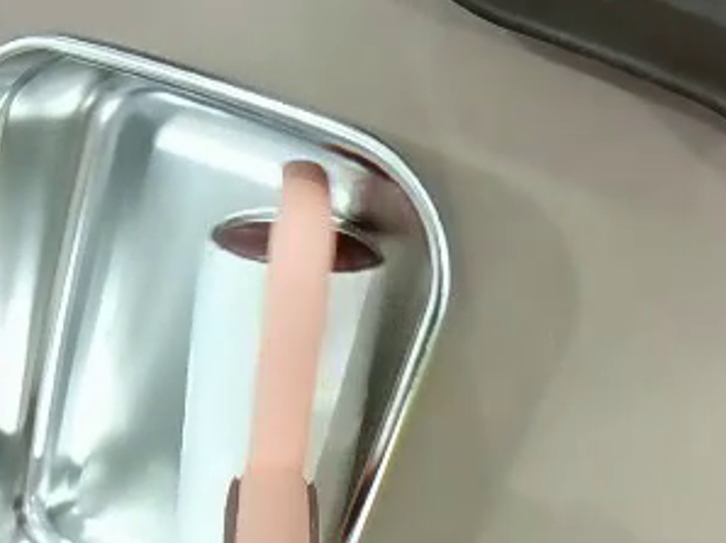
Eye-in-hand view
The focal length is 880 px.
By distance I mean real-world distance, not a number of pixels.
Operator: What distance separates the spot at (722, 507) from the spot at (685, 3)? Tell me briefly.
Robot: Best guess: 12.9 centimeters.
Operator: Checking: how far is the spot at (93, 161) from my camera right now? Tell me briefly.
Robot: It's 24.7 centimeters away.
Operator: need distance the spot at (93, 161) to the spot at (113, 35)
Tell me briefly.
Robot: ~3.8 centimeters
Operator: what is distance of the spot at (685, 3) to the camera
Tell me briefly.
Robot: That's 19.7 centimeters.
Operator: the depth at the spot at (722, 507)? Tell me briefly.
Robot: Looks like 21.8 centimeters.
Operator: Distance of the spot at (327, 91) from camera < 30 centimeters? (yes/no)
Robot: yes
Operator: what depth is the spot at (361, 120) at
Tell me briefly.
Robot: 23.0 centimeters from the camera.
